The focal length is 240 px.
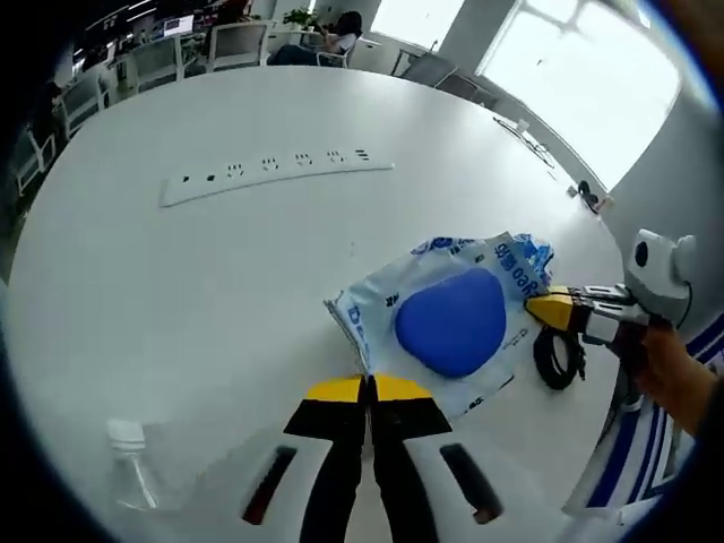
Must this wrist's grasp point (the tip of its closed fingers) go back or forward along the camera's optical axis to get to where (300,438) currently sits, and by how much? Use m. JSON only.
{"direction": "back", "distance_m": 0.063}

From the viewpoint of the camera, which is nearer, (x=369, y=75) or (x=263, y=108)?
(x=263, y=108)

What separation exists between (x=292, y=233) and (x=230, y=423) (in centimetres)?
16.4

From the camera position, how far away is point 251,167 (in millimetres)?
233

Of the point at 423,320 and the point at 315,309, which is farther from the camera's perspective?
the point at 315,309

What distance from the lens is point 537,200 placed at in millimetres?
467

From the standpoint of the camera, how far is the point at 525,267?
0.19m

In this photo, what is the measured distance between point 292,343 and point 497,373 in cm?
15.7

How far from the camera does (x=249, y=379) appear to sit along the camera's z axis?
0.444 feet

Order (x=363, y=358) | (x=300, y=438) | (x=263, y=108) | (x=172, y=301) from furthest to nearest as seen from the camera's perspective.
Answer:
(x=263, y=108) → (x=172, y=301) → (x=363, y=358) → (x=300, y=438)

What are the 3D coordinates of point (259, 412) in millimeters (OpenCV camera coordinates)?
(-72, 94, 126)

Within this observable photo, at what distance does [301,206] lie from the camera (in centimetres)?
22.4

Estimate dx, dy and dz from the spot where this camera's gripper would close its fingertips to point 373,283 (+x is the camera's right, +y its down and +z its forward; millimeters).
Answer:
(6, -42, 21)

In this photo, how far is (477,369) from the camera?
0.506 ft

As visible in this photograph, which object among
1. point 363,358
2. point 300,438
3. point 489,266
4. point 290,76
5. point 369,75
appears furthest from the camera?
point 369,75

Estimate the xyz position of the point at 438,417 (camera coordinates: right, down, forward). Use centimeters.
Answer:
(2.5, 5.4, 7.2)

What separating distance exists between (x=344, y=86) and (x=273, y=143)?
0.37m

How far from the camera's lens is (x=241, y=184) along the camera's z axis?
0.710 feet

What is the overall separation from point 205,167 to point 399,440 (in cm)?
30.8

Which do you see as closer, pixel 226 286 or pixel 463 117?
pixel 226 286

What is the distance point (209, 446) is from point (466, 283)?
0.744ft

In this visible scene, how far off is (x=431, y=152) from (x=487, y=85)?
7.688 ft

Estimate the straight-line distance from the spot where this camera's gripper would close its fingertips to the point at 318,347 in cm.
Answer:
5.1

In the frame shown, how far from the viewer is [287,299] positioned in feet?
0.57

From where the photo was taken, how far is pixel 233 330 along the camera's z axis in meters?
0.15

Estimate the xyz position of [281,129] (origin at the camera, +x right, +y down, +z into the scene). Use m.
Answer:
(-0.128, -0.206, 0.290)

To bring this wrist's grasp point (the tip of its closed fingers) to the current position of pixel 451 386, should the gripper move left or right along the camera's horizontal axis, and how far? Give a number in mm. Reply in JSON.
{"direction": "right", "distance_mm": 60}
